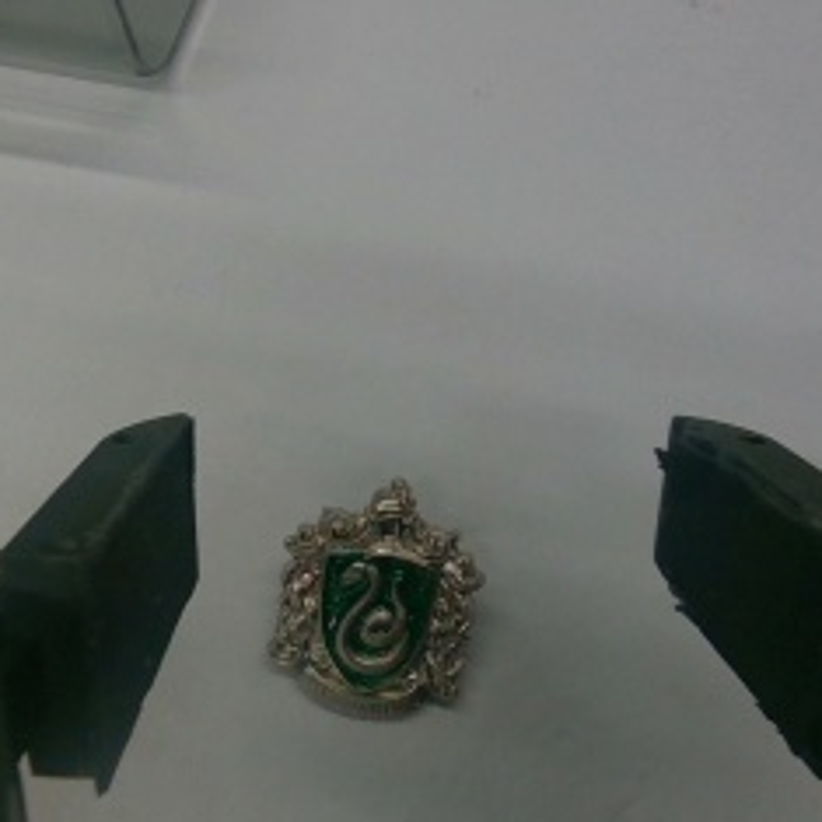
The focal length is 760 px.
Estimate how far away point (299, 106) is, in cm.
17.5
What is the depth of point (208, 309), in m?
0.158
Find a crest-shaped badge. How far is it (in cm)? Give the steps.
Position in the image: (383, 582)
Edges: (362, 715), (394, 480)
Apparent span = sqrt((394 - 362)^2 + (715 - 480)^2) = 237 px
Actual span: about 4.1 cm
Depth = focal length * actual span / apparent span = 760 * 4.1 / 237 = 13.1 cm
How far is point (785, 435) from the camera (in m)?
0.147
